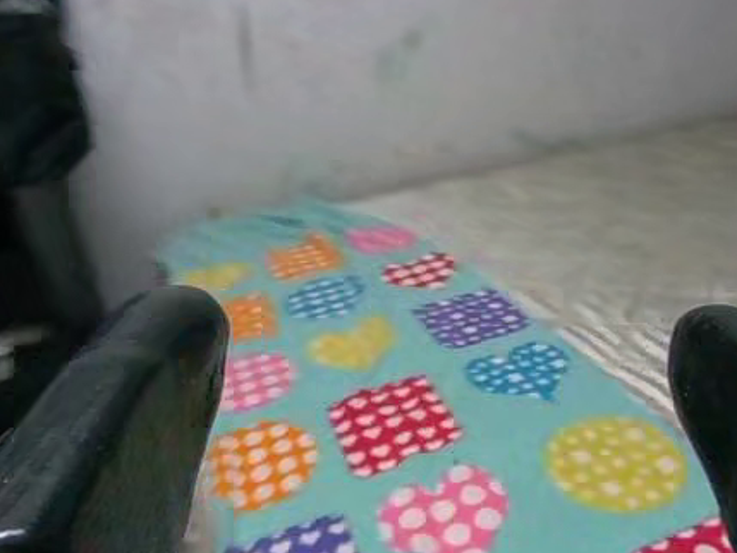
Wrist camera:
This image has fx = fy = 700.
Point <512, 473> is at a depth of 64 cm.
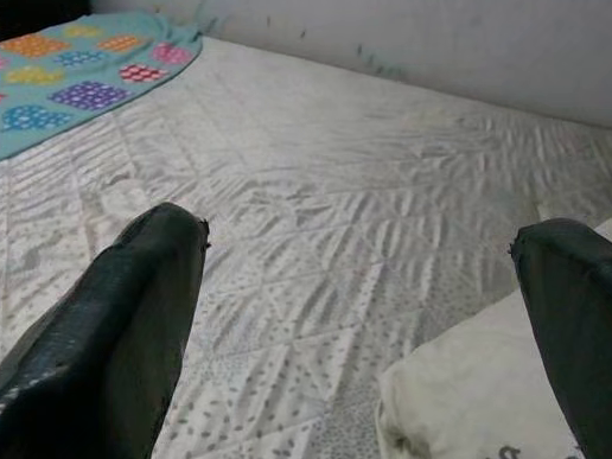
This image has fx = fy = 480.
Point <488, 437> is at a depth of 38 cm.
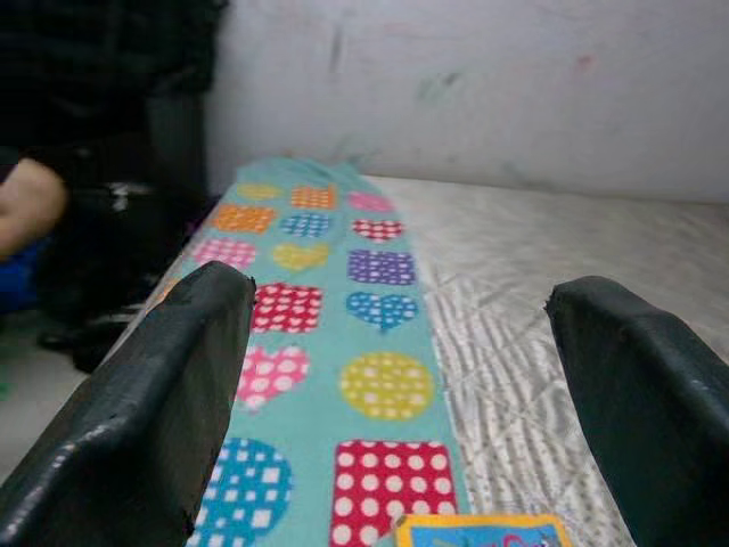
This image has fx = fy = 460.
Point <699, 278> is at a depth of 101 cm.
